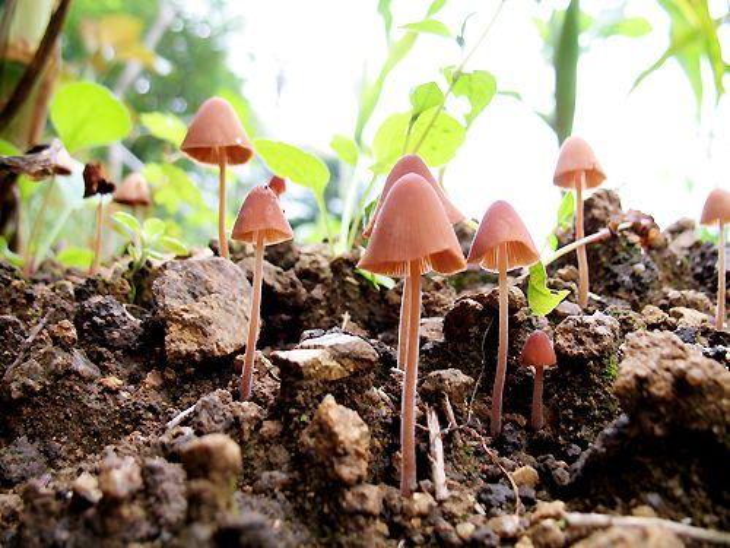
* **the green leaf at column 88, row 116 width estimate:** 2.2 centimetres
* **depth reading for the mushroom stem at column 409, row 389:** 16.9 centimetres
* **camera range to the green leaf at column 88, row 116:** 28.2 centimetres
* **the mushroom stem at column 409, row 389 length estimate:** 4.5 centimetres
